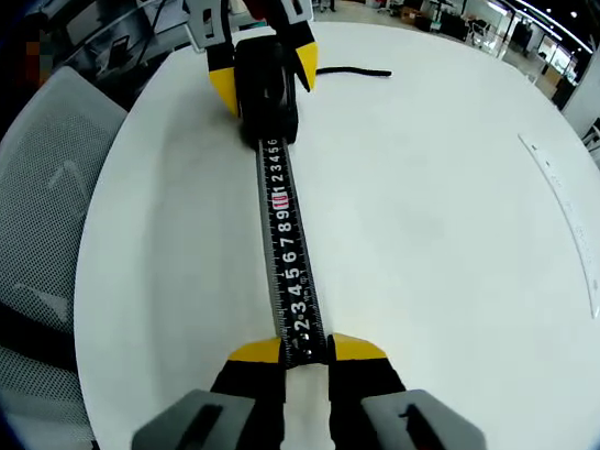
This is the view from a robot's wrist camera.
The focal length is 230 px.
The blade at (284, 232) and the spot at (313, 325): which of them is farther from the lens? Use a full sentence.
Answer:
Of the blade at (284, 232) and the spot at (313, 325), the one with the larger depth is the blade at (284, 232).
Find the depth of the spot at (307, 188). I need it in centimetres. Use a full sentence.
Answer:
Relative to the camera, the spot at (307, 188) sits at a depth of 17.0 centimetres.
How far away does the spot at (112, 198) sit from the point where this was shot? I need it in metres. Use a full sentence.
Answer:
The z-distance from the camera to the spot at (112, 198) is 0.179 metres.
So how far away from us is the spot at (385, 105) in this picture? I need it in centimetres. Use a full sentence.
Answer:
The spot at (385, 105) lies at roughly 21.9 centimetres from the camera.
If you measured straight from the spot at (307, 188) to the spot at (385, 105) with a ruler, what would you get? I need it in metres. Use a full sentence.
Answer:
The spot at (385, 105) lies at a distance from the spot at (307, 188) of about 0.145 metres.
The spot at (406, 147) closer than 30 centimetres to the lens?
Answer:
yes
